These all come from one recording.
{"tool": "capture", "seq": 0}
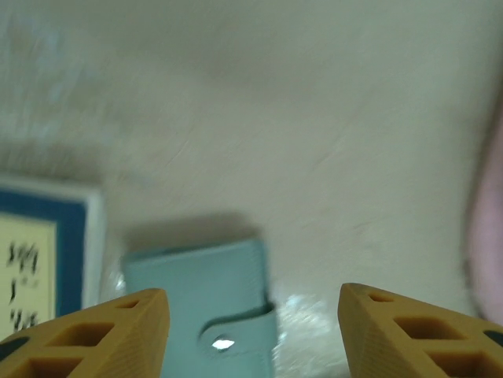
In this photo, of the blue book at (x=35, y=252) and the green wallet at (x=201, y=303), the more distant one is the green wallet.
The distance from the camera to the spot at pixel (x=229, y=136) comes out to 6.6 inches.
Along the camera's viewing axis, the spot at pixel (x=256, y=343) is 6.7 inches out.
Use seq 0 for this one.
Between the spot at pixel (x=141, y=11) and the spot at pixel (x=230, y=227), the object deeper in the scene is the spot at pixel (x=230, y=227).
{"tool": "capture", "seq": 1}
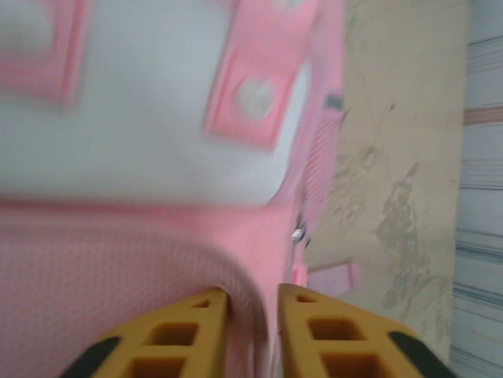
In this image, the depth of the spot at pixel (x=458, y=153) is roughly 17.9 inches.
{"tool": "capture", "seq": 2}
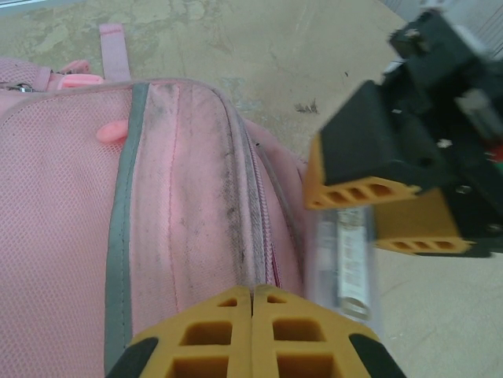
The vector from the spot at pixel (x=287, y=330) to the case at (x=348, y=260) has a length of 3.7 inches.
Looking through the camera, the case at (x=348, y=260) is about 6.1 inches away.
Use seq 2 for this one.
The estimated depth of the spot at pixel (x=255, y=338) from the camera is 2.5 inches.
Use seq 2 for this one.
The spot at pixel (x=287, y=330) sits 2.9 inches from the camera.
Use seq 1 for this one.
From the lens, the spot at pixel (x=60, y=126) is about 2.4 inches away.
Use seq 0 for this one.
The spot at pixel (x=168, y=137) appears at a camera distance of 6.4 inches.
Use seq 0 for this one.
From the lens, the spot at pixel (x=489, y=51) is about 7.3 inches away.
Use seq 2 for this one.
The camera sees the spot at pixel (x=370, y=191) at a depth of 5.2 inches.
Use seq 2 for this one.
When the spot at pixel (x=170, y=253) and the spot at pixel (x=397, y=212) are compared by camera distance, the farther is the spot at pixel (x=397, y=212).
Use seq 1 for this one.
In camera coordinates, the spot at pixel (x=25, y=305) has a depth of 2.6 inches.
